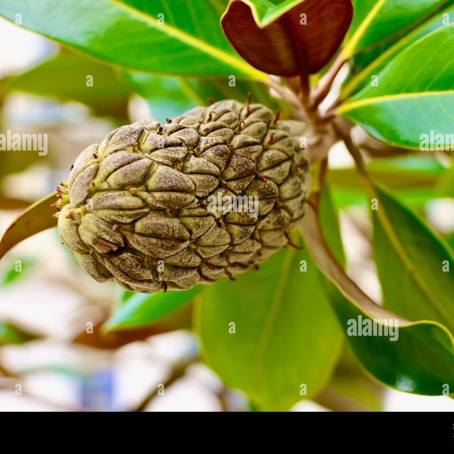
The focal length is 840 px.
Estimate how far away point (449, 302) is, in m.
0.346
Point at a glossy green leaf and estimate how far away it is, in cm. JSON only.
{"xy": [432, 285], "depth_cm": 35.0}
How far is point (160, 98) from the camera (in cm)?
38.3
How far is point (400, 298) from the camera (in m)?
0.360
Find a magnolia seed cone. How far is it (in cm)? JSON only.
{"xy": [175, 194], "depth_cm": 27.8}
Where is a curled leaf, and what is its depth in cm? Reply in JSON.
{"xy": [413, 343], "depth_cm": 30.5}
